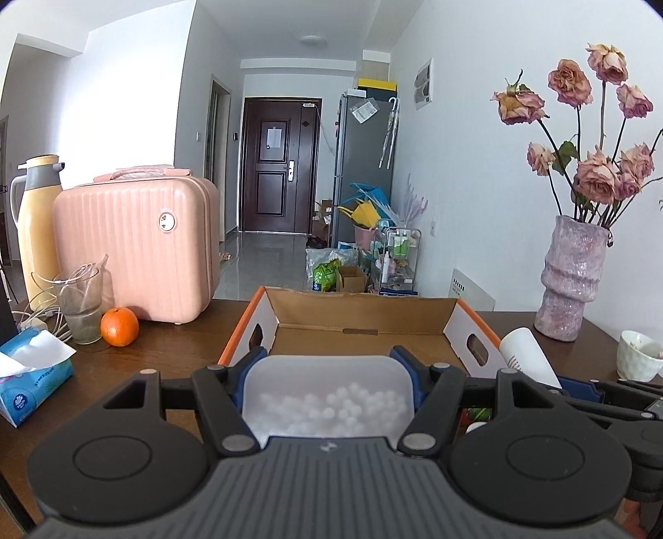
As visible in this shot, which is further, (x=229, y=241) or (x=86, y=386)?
(x=229, y=241)

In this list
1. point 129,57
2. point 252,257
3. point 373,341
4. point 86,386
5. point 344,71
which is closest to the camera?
point 86,386

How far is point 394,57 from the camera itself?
107.06 inches

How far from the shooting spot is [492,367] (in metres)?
0.345

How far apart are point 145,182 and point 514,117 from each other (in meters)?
0.514

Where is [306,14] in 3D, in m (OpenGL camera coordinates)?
(-0.241, 2.633, -2.287)

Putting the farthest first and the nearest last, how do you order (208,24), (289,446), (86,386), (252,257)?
(252,257) → (208,24) → (86,386) → (289,446)

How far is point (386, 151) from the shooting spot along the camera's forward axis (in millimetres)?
2786

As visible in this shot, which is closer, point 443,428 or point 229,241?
point 443,428

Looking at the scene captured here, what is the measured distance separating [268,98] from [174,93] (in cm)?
225.7

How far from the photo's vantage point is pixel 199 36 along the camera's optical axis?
2094 millimetres

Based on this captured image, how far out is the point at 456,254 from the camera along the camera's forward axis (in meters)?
1.485

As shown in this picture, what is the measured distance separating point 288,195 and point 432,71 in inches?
123.07

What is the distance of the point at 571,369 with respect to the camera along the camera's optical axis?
1.287 feet

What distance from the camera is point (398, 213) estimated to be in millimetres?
2577

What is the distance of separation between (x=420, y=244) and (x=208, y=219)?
1760 mm

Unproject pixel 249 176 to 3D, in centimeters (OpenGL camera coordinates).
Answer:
(-122.3, 149.7, -441.0)

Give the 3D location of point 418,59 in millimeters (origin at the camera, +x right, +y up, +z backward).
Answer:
(706, 1730, -1965)

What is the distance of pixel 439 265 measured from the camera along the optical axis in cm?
168.7

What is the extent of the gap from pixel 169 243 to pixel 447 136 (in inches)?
65.61

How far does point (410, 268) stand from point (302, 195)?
2.928 metres

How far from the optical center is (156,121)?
6.992ft
